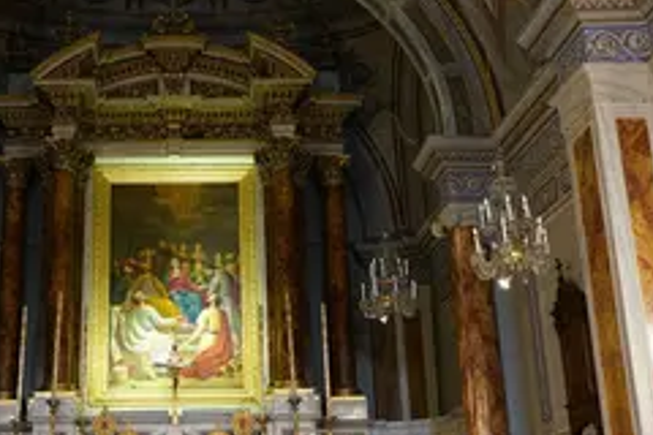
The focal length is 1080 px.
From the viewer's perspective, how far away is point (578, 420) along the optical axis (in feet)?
30.2

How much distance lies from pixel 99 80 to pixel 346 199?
13.1ft

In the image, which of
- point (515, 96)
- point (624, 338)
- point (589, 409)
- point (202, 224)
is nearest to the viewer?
point (624, 338)

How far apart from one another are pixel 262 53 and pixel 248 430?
181 inches

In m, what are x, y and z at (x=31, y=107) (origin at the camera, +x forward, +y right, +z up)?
(13.41, -3.75, 1.40)

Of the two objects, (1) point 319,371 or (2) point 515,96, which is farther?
(1) point 319,371

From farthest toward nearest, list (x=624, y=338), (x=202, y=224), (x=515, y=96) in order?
(x=202, y=224)
(x=515, y=96)
(x=624, y=338)

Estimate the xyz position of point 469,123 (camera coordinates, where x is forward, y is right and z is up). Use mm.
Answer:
(11510, 1475, 992)

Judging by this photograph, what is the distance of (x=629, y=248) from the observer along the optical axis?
744 centimetres

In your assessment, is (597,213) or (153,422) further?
(153,422)

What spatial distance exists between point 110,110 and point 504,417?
6042 millimetres

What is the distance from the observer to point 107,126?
43.8ft

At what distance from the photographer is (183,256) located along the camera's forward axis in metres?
13.1

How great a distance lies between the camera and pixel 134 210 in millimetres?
13358

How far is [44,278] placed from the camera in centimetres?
1287

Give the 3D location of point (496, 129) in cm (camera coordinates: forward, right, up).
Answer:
(1086, 165, 88)

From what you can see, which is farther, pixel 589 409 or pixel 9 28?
pixel 9 28

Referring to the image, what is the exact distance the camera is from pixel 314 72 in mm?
13385

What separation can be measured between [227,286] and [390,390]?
2647 mm

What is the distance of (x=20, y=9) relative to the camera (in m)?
14.7

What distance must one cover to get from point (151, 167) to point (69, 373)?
2.77 m

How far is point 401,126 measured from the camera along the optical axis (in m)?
14.8

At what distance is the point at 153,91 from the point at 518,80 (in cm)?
488
